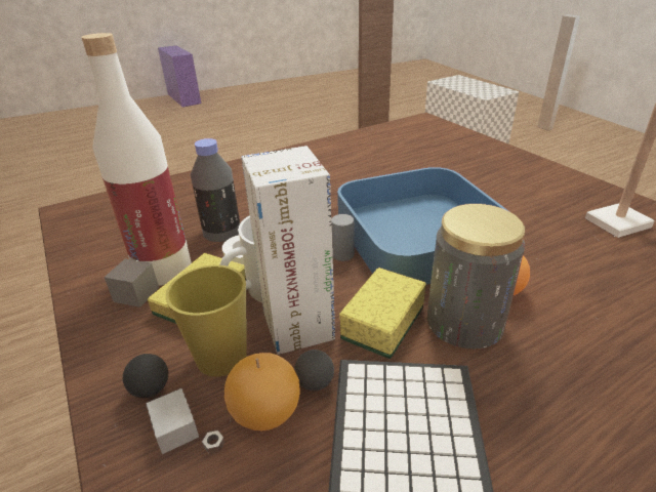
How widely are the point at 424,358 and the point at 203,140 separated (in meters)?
0.42

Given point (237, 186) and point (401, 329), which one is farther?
point (237, 186)

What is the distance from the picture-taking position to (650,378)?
0.47 meters

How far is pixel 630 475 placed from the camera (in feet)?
1.27

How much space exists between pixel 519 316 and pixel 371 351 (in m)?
0.18

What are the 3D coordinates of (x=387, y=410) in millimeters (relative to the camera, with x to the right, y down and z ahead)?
(55, 151, 425)

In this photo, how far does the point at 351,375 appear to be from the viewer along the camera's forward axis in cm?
46.0

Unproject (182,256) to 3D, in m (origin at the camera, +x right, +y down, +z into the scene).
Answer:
(-0.195, 0.014, 0.623)

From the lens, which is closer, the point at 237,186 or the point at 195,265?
the point at 195,265

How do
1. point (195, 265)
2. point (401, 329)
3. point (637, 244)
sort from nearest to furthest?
point (401, 329), point (195, 265), point (637, 244)

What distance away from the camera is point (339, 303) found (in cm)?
57.6

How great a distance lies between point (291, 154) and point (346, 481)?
29.3 cm

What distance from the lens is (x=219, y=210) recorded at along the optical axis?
674 mm

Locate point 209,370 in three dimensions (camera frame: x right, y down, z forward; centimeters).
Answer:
(-12.2, 12.9, 48.0)

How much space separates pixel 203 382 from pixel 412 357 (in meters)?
0.22

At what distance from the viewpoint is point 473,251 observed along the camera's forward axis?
437mm

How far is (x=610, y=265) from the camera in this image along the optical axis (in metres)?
0.62

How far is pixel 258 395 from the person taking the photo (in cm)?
39.7

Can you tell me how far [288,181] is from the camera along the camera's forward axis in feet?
1.32

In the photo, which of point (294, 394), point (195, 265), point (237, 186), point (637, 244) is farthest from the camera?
point (237, 186)

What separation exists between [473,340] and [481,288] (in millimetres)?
71

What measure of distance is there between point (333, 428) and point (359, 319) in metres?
0.12

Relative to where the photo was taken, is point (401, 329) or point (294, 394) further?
point (401, 329)
